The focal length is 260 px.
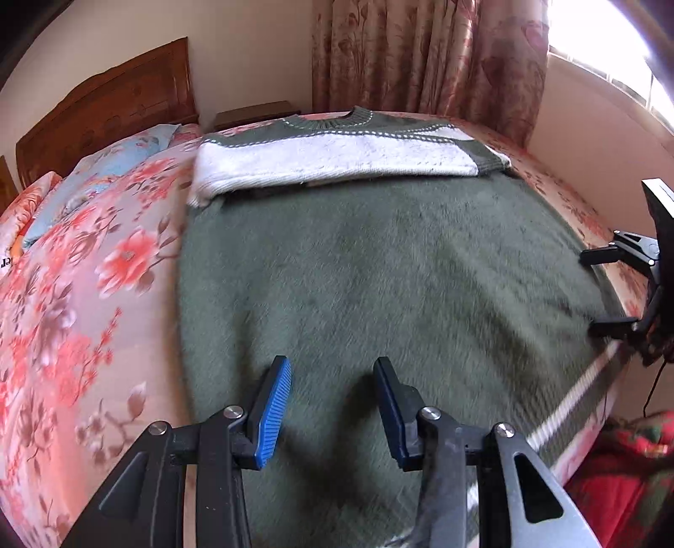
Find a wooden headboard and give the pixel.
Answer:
[105,106]

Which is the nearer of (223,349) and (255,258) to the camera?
(223,349)

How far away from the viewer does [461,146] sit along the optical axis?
0.939ft

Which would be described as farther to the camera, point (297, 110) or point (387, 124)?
point (297, 110)

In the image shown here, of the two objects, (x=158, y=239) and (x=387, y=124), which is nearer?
(x=158, y=239)

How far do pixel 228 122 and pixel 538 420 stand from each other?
5.174 feet

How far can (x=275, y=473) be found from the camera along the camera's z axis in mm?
96

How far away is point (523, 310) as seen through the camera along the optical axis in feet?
0.480

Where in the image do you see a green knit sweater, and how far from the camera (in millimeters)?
[379, 261], 170 millimeters

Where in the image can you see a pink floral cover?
[84, 295]

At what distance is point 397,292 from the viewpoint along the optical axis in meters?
0.155

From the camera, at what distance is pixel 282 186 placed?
232mm

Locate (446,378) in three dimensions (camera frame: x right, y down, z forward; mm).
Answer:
(61, 44, 123)

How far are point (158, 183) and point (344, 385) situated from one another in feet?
1.104

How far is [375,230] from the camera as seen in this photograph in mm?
193

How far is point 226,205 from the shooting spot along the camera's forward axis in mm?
211

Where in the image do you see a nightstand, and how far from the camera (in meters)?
[253, 114], 1.164 meters

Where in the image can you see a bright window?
(611, 51)

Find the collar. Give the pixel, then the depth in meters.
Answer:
(358, 116), 0.361 meters

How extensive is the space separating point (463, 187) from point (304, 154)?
7.00 inches

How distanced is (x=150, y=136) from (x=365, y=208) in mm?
1235

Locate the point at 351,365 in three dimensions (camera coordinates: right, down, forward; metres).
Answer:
(0.010, 0.036, 0.127)

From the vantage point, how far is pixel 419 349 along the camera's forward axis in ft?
0.436
